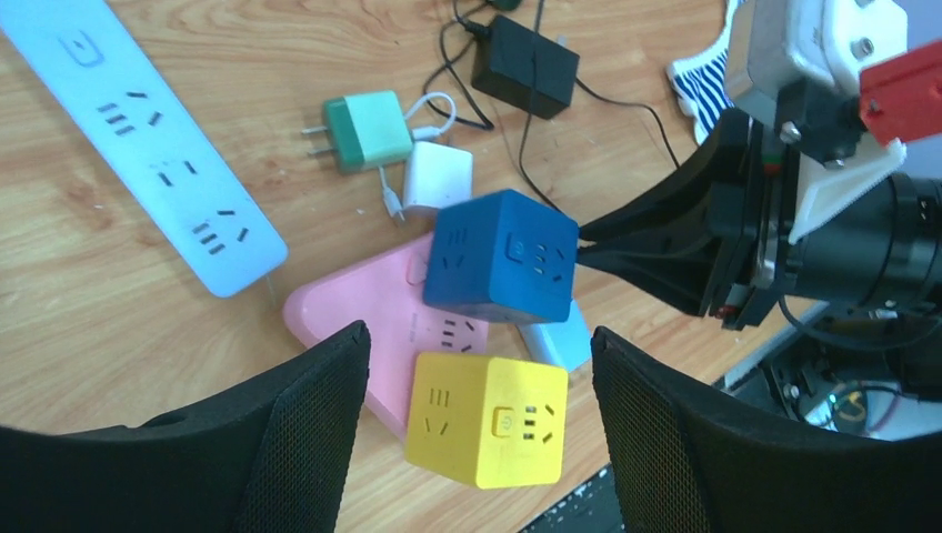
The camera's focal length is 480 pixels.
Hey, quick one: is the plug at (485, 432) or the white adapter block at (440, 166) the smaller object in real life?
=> the white adapter block
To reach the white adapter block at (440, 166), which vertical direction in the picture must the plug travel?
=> up
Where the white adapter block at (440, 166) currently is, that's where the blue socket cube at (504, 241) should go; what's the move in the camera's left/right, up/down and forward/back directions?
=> left: 1.5 inches, up: 2.0 inches, forward: 2.6 inches
